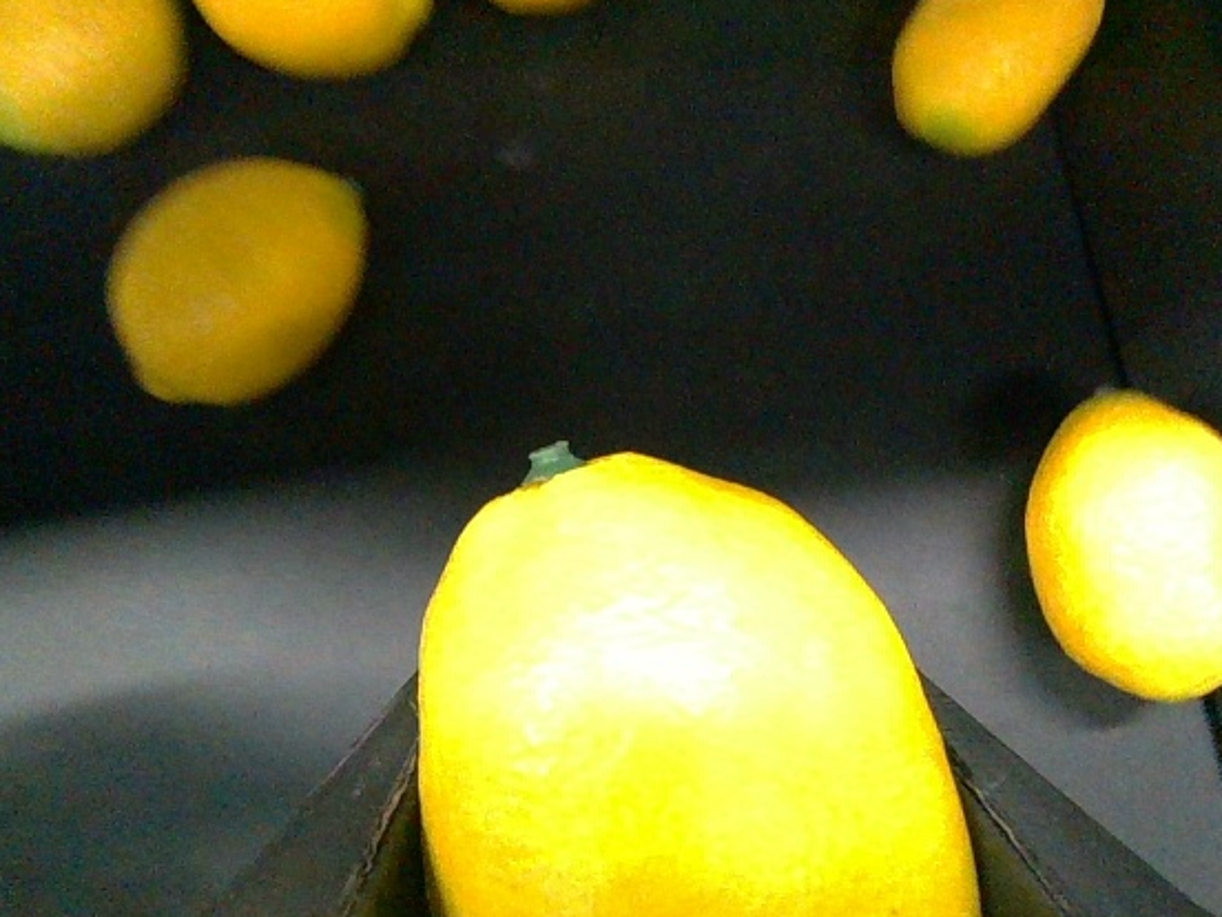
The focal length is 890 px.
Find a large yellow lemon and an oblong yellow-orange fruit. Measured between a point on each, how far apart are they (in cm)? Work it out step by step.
Large yellow lemon: pixel (691, 771), depth ≈ 6.8 cm
Oblong yellow-orange fruit: pixel (997, 40), depth ≈ 28.4 cm
Gap in the image plane ≈ 20.8 cm
Depth gap = 28.4 - 6.8 = 21.6 cm
Straight-line distance = sqrt(gap in the image plane^2 + depth gap^2) = sqrt(20.8^2 + 21.6^2) = 30.0 cm
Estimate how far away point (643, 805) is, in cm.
6.7
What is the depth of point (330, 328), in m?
0.293
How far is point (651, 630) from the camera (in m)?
0.072
